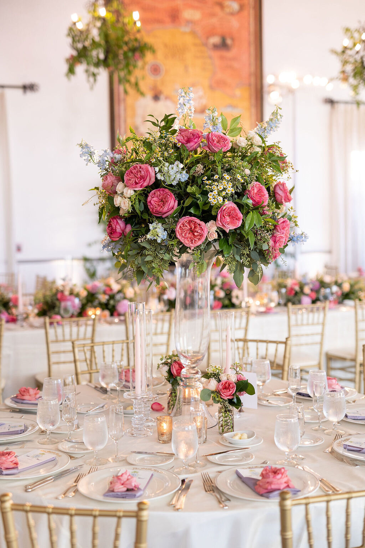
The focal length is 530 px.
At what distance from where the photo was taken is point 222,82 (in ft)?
26.7

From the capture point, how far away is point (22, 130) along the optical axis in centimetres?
729

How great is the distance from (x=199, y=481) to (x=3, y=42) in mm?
7213

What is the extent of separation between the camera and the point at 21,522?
54.2 inches

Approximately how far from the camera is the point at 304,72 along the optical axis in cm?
860

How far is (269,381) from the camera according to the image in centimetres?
241

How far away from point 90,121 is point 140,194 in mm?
6180

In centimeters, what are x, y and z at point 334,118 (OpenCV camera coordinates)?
(255, -261, 886)

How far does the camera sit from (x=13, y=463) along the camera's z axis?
1.49 meters

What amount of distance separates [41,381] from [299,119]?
6.79 metres

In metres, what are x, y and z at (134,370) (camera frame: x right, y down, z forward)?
(-0.19, 0.38, 2.10)

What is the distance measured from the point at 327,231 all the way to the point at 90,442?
8.04 meters

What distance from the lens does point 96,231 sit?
7.64 m

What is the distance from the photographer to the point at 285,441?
146cm

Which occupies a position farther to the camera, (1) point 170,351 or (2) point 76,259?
(2) point 76,259

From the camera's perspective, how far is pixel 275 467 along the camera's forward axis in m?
1.38

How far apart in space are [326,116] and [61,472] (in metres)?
8.51

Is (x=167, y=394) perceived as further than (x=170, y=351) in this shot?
No

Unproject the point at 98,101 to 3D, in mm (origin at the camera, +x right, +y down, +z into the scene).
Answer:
(-1191, -2456, 7531)

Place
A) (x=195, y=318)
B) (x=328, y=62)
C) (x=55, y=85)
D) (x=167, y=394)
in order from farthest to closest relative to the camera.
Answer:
(x=328, y=62), (x=55, y=85), (x=167, y=394), (x=195, y=318)

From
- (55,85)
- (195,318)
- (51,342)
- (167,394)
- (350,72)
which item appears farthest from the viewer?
(55,85)

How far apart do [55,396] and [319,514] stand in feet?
3.30
